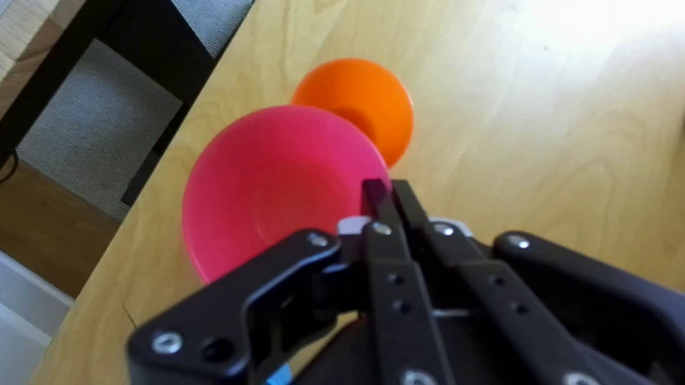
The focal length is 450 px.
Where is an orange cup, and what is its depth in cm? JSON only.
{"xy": [373, 94], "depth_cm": 31.8}
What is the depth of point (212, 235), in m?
0.175
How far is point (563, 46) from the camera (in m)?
0.357
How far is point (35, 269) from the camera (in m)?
1.165
